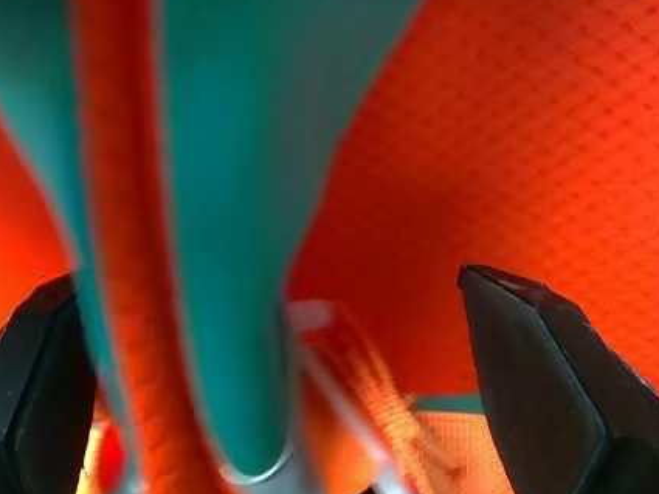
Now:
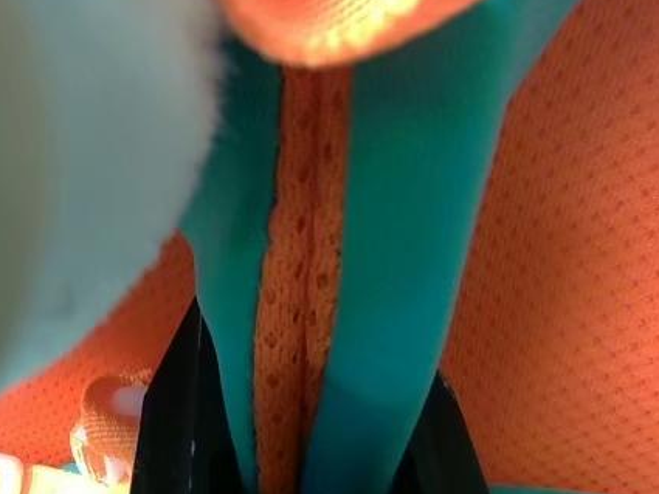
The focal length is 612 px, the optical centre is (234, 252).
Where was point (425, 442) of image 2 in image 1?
moved
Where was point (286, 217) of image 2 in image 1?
moved
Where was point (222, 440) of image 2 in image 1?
moved
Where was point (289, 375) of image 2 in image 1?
moved
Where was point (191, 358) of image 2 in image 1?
on the gripper
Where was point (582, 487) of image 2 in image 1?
out of view
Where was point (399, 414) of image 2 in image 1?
moved
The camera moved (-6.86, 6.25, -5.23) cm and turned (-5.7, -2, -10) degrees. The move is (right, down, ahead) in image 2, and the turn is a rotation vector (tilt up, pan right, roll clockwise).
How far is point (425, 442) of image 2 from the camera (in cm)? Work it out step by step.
Match in image 1: it moved, so can't triangulate
Estimated depth ≈ 7.7 cm
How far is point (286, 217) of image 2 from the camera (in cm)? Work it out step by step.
Match in image 1: it moved, so can't triangulate
Estimated depth ≈ 6.6 cm
